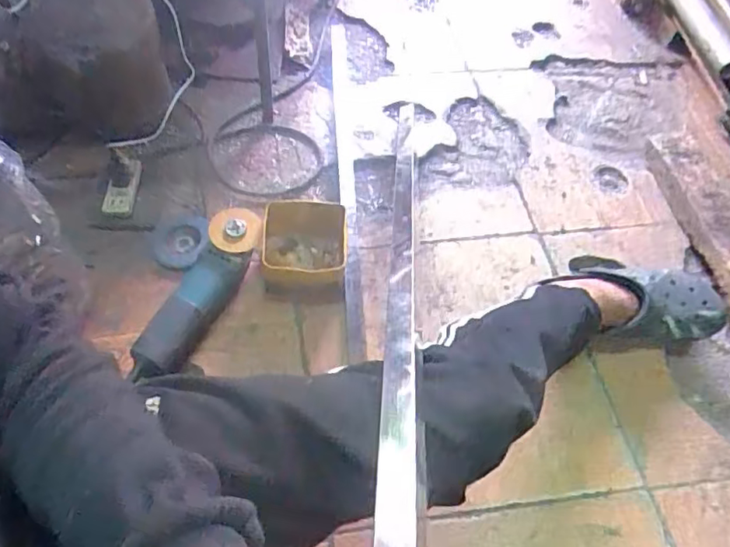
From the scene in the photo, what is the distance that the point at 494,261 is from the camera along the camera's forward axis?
92.6 centimetres

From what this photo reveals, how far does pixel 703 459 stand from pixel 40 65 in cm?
104.9

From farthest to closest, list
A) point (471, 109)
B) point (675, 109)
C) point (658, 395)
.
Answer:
point (675, 109) > point (471, 109) > point (658, 395)

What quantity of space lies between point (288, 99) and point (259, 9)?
0.168m

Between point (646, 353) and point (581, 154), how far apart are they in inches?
15.95

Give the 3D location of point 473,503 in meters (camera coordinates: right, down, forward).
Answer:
(0.130, 0.279, 0.722)

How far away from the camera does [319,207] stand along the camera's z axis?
0.846 meters

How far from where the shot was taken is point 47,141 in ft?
2.833

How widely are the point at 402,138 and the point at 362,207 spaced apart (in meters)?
0.183

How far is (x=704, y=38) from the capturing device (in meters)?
1.249

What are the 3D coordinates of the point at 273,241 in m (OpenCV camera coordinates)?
(-0.137, -0.048, 0.859)

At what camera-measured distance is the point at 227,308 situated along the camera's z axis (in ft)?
2.604

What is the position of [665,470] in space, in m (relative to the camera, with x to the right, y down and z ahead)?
(0.379, 0.250, 0.773)

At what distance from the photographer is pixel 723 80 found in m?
1.201

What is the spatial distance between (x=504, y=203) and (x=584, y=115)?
314 mm

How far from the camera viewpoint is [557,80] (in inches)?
47.78

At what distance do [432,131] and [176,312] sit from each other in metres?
0.557

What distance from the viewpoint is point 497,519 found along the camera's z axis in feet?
2.355

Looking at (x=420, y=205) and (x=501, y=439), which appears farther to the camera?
(x=420, y=205)

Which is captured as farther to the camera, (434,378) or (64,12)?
(64,12)

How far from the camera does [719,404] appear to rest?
847 millimetres

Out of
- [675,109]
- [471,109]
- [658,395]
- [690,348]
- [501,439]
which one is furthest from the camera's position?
[675,109]

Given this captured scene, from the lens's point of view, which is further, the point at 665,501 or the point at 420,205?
the point at 420,205
